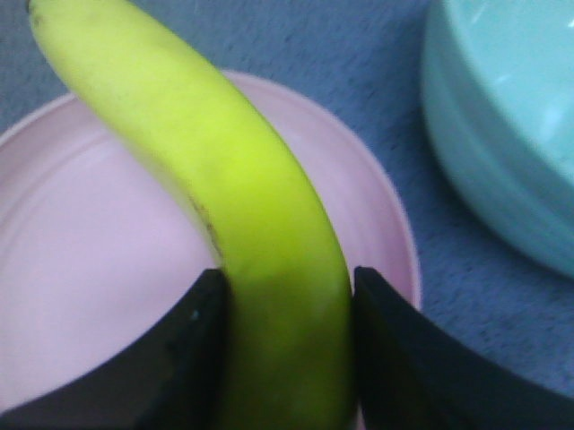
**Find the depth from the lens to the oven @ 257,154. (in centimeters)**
I'd need a view that shows the oven, and this one doesn't.

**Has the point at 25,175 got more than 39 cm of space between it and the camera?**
Nope.

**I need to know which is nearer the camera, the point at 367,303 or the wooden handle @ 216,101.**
I'd need a view that shows the wooden handle, and this one doesn't.

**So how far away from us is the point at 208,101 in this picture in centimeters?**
11.3 cm.

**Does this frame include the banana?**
Yep.

